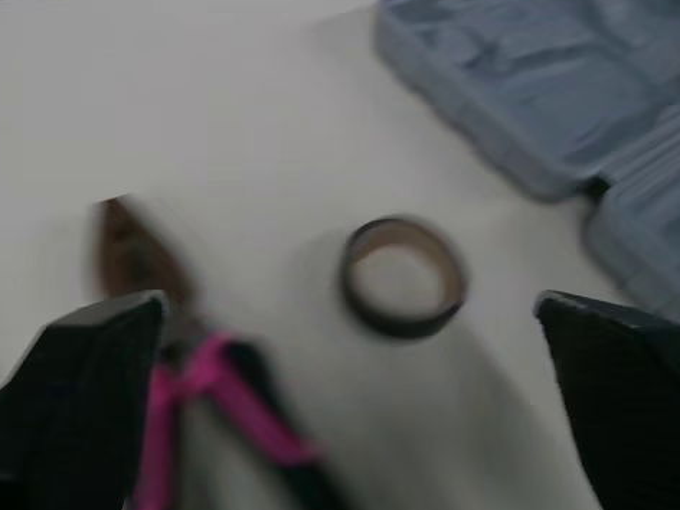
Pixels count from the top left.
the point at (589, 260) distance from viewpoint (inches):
8.4
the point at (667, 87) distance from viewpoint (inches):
11.2
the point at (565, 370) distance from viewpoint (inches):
3.8
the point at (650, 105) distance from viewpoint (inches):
10.8
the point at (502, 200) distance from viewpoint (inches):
8.8
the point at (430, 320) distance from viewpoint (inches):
6.9
